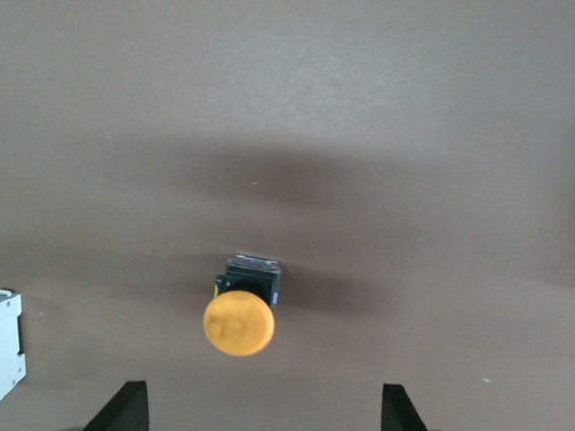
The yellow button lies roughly 59 millimeters from the fingertips.
